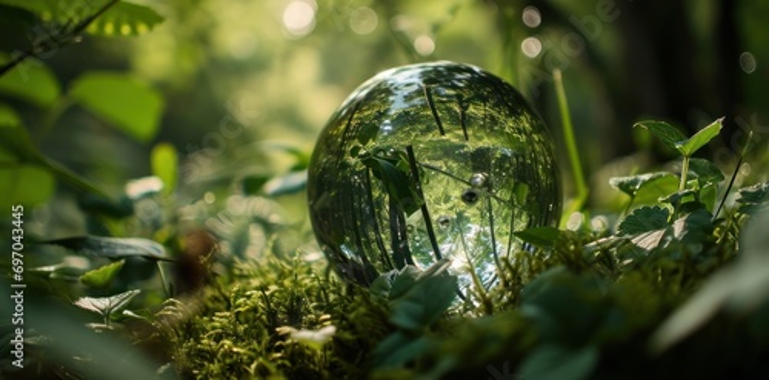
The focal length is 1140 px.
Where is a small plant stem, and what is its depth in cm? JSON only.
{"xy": [571, 145], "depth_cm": 44.0}
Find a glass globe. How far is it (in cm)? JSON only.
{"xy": [431, 173], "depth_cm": 34.0}
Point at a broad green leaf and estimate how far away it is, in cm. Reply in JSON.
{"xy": [113, 246], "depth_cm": 36.6}
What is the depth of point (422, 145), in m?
0.342
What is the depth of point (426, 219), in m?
0.339
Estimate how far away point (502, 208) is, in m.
0.342
